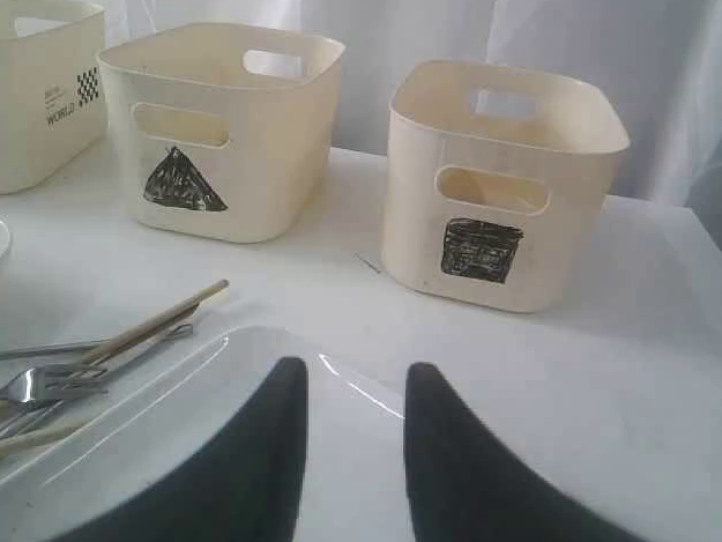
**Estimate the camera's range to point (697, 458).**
Estimated at 0.330 meters.

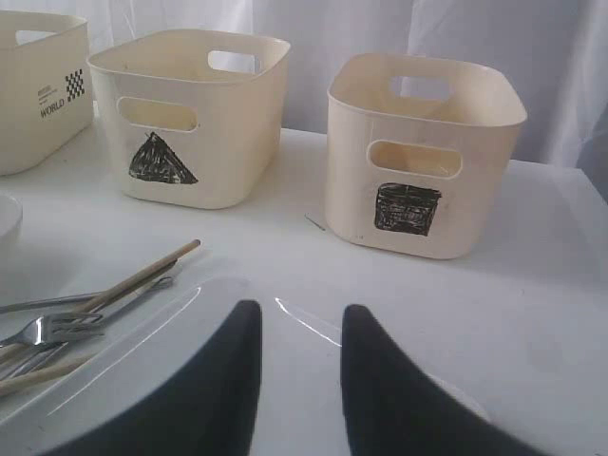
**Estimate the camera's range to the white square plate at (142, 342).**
Estimated at 0.327 meters.

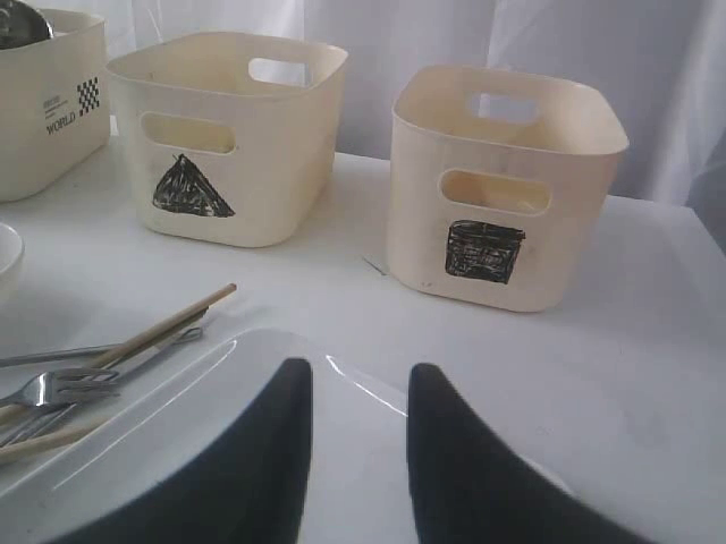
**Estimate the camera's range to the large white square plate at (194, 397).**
Estimated at 0.334 meters.

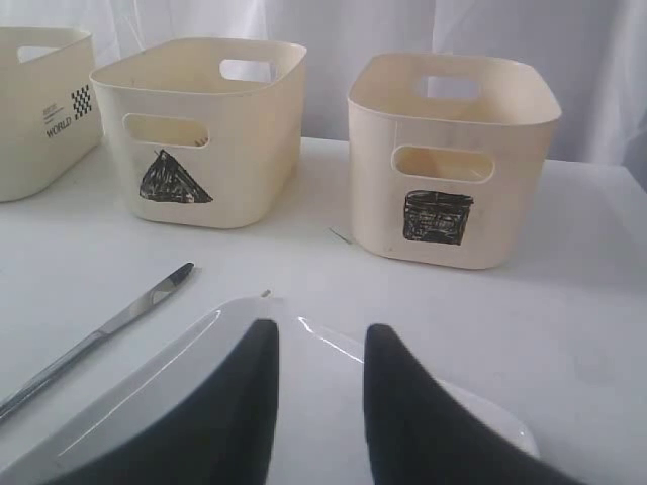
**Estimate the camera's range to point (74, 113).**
Estimated at 0.648 meters.

